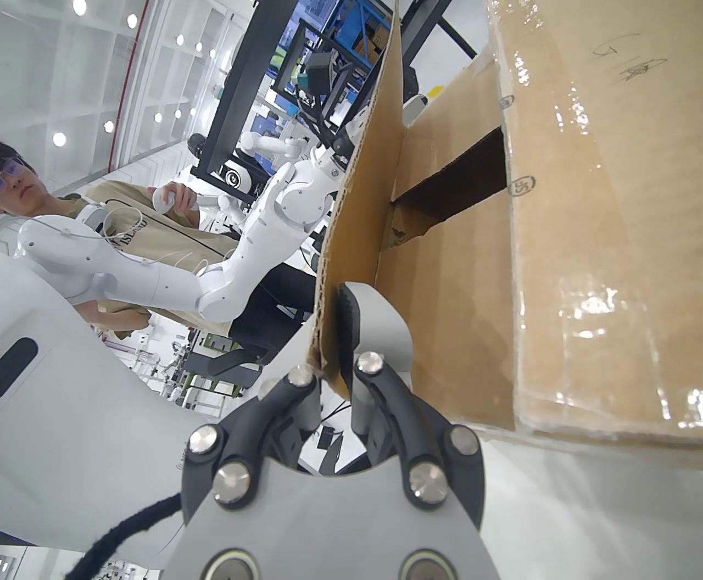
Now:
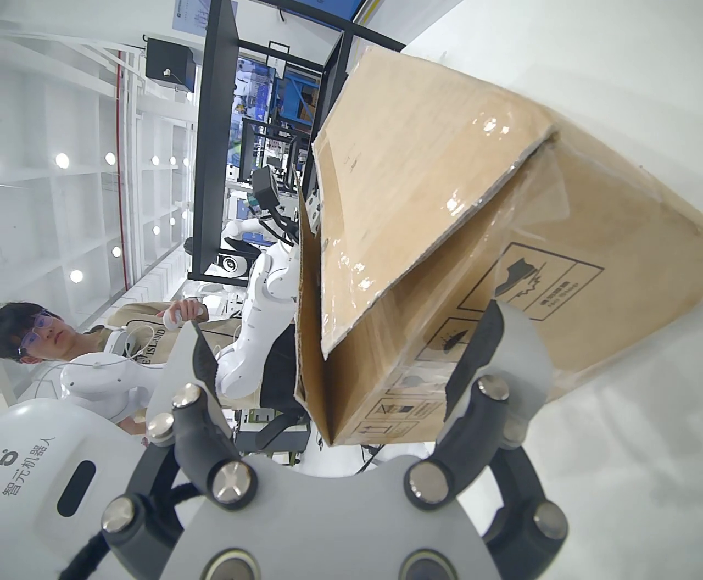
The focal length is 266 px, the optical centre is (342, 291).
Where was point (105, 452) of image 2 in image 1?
[53, 335]
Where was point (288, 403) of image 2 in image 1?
[257, 342]
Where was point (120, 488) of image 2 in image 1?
[62, 380]
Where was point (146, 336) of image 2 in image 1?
[125, 222]
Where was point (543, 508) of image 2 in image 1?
on the gripper
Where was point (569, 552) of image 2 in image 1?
out of view
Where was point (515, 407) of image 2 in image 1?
moved
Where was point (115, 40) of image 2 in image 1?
out of view
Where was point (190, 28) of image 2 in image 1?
out of view
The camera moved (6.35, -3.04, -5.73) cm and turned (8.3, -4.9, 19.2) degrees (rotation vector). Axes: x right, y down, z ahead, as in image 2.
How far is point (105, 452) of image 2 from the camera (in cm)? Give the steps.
Same point in image 1: (53, 335)
Lens distortion: too large to triangulate
Depth ≈ 34.5 cm
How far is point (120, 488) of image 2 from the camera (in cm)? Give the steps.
Same point in image 1: (62, 380)
Lens distortion: too large to triangulate
Depth ≈ 32.8 cm
